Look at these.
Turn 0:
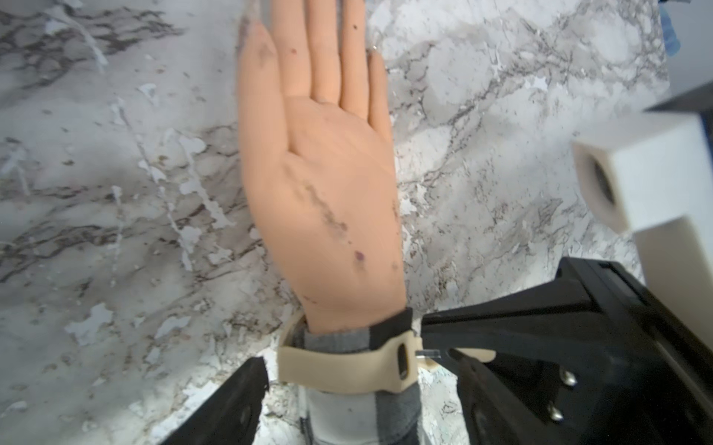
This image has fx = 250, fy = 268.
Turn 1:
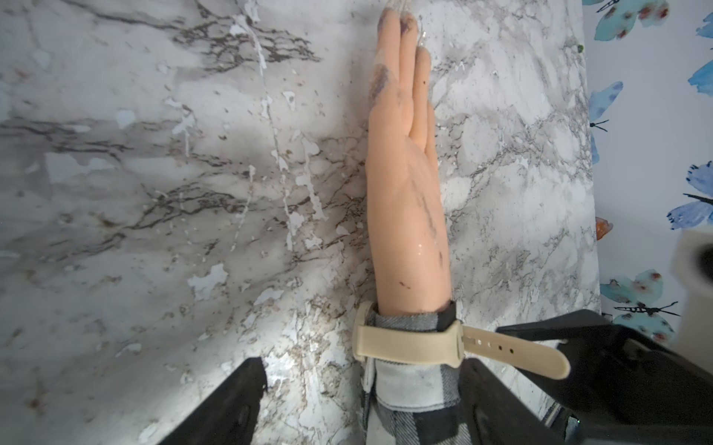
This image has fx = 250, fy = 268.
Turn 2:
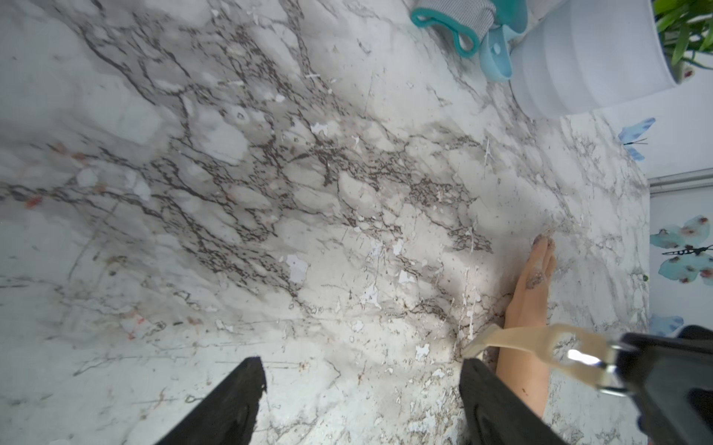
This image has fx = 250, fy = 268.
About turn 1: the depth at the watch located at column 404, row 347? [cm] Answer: 12.6
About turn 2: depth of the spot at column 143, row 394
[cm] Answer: 12.1
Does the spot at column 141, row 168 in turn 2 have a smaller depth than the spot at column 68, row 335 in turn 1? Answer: no
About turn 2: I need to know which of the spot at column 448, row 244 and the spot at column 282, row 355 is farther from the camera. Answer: spot at column 448, row 244
